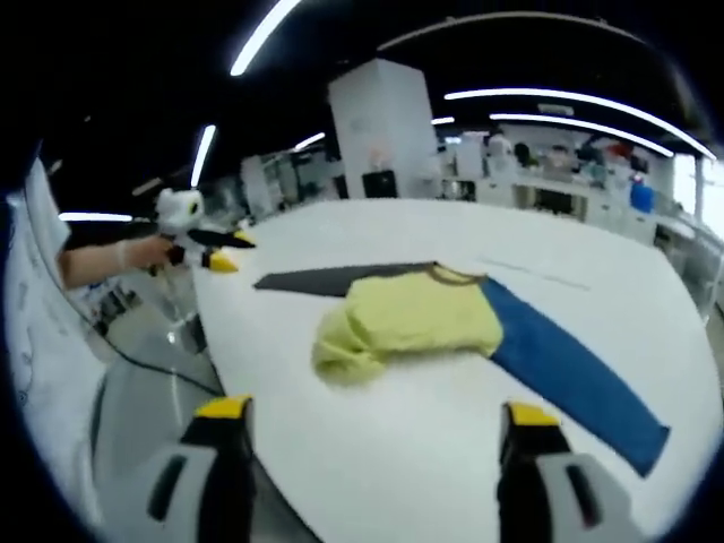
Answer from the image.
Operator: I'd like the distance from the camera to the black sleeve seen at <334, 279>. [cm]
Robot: 55.2 centimeters
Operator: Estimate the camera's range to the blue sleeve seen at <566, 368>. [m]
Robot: 0.223 meters
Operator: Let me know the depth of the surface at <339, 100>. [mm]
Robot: 2452 millimeters
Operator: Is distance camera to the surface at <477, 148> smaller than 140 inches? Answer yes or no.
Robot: Yes
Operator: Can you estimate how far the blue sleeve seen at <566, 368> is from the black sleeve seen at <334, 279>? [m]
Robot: 0.493 meters
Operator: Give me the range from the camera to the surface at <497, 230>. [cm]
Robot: 68.4 centimeters
